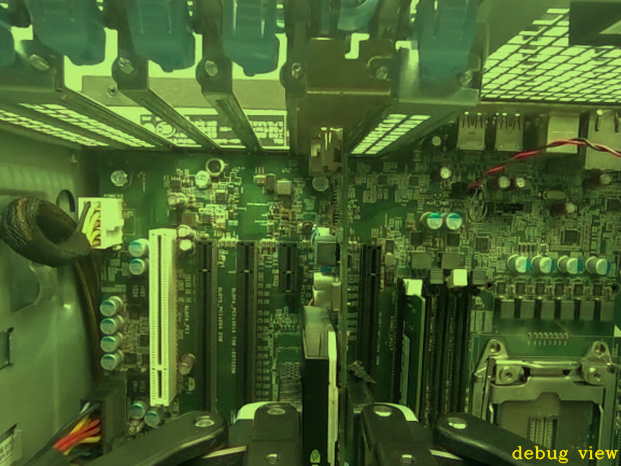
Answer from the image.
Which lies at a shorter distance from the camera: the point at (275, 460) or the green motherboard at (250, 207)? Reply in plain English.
Going with the point at (275, 460).
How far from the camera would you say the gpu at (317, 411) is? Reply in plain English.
Roughly 124 mm from the viewpoint.
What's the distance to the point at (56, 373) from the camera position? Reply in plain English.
It's roughly 185 mm from the lens.
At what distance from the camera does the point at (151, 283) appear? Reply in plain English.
I'd say 201 mm.
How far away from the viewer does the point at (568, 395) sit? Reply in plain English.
About 218 mm.
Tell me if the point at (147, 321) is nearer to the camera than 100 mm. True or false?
False.
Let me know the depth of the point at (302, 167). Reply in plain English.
Somewhere near 212 mm.
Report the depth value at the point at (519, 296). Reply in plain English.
That's 218 mm.
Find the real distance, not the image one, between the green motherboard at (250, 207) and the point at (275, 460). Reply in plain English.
approx 145 mm
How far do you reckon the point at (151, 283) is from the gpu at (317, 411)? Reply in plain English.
Best guess: 113 mm.
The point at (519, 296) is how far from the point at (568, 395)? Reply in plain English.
Straight line: 58 mm.
